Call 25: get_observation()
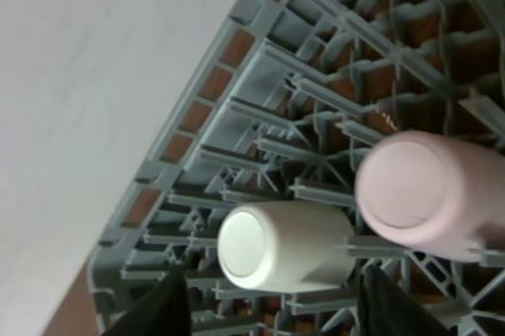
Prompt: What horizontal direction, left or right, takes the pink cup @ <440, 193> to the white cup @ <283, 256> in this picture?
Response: Left

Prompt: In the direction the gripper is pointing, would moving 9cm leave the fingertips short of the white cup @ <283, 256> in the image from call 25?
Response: Yep

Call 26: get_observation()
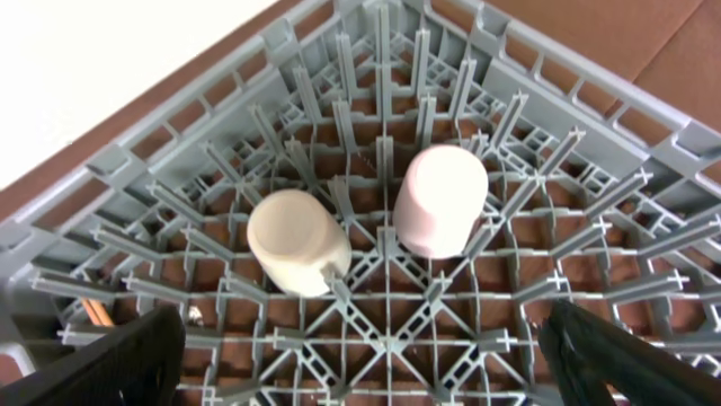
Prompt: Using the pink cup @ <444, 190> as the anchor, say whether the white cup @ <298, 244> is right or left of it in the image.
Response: Left

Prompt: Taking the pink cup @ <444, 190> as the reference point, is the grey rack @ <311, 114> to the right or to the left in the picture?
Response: Left

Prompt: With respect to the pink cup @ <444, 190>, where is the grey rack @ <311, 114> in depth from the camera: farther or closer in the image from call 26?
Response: Farther

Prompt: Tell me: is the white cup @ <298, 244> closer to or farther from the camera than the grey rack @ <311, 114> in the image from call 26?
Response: Closer

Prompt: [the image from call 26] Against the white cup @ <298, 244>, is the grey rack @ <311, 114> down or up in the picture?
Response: Up

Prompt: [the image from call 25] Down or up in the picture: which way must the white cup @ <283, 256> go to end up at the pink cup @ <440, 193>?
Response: Up

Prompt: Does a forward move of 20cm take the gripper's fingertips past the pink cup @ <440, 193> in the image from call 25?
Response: Yep

